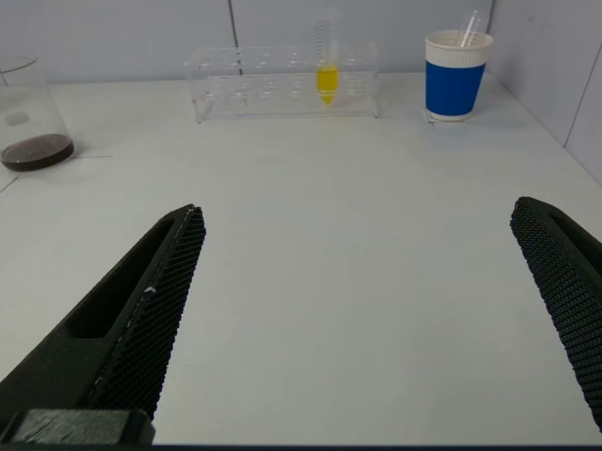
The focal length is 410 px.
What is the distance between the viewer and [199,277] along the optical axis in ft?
1.013

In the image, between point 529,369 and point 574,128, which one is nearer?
point 529,369

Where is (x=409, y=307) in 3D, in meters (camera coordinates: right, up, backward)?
(0.073, -0.055, -0.270)

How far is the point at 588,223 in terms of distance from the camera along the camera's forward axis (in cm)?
32.4

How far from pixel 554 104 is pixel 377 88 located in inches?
9.36

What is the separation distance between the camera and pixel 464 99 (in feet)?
1.551

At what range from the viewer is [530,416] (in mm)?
205

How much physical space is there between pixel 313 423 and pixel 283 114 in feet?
1.337

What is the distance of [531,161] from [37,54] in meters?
0.752

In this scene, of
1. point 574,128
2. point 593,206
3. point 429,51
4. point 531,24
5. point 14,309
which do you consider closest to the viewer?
point 14,309

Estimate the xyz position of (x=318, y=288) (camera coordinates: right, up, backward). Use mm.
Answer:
(13, -45, -291)

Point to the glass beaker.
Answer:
[16,119]

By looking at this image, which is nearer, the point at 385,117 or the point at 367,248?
the point at 367,248

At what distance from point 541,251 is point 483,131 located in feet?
1.352

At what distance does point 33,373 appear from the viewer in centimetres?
7.1

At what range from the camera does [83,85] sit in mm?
689

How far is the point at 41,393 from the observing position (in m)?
0.068

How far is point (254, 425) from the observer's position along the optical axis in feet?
0.708
